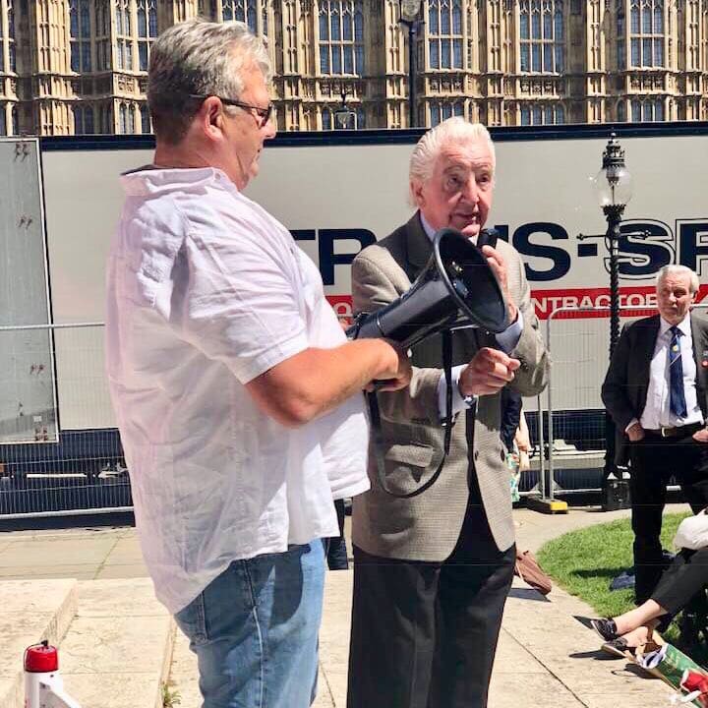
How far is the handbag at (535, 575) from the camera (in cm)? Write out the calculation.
Endpoints: (517, 552), (548, 594)
Real size ~ 21.2 cm
Size in the image = sqrt((548 - 517)**2 + (594 - 552)**2) = 52 px
Focal length ~ 1280 px
Distance from the camera = focal length * real size / size in the image = 1280 * 21.2 / 52 = 521.8 cm
